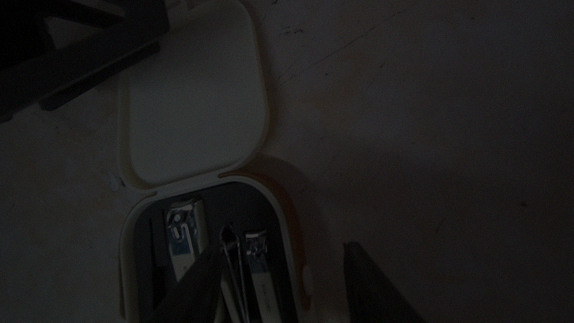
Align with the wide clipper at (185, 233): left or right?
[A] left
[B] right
[A] left
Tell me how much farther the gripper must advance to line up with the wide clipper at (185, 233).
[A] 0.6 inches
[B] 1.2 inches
[B] 1.2 inches
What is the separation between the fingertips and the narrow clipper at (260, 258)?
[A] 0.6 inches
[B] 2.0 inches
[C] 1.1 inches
[C] 1.1 inches
